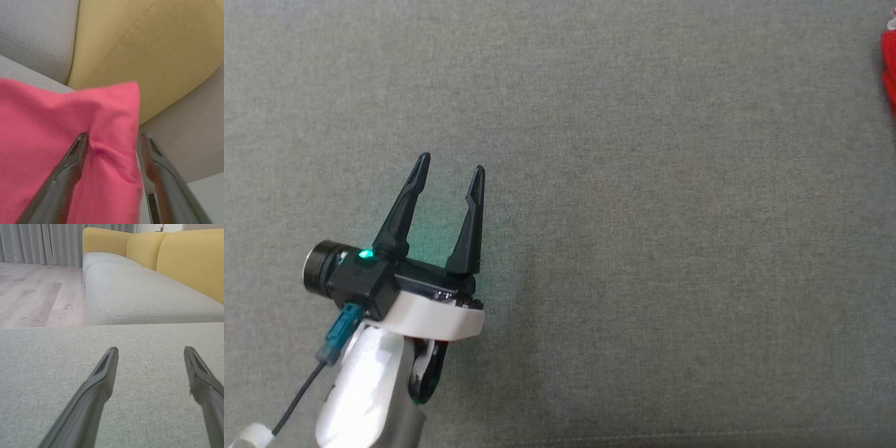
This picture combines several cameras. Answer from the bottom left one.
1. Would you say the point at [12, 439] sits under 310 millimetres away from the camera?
Yes.
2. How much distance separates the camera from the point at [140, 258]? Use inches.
About 73 inches.
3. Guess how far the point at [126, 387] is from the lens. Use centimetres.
About 18 centimetres.
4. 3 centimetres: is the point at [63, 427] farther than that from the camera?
Yes.
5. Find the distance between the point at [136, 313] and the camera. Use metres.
About 0.51 metres.
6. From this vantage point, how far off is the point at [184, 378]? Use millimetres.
About 191 millimetres.
